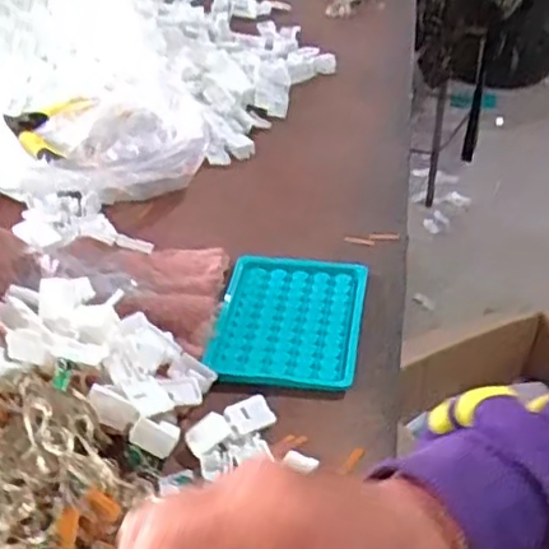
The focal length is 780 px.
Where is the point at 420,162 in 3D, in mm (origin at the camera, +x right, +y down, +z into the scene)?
(371, -271, 2057)

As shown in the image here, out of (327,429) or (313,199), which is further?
(313,199)

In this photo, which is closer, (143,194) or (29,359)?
(29,359)

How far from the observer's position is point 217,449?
0.434m

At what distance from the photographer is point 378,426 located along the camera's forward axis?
45.8 cm

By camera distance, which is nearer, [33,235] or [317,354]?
[317,354]

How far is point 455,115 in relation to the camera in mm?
2322

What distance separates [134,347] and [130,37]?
464 millimetres

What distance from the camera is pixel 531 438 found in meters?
0.308

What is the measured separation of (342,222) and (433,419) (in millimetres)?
403

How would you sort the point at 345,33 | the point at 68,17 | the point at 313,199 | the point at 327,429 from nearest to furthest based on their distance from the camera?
the point at 327,429
the point at 313,199
the point at 68,17
the point at 345,33

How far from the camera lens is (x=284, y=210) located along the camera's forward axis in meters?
0.726

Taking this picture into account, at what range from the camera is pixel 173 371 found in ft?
1.557

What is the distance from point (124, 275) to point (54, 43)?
1.253ft

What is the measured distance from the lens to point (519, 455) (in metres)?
0.301

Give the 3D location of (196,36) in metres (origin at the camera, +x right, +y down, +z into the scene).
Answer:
(-0.086, -0.257, 0.925)

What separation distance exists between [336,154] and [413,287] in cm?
97.8

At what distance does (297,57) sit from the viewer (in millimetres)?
872

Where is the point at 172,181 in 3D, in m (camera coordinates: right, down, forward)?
(-0.084, -0.073, 0.665)

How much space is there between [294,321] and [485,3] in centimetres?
133.6

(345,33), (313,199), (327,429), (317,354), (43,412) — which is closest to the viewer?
(43,412)

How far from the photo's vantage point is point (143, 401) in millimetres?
434

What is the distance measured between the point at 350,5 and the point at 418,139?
1.361 m
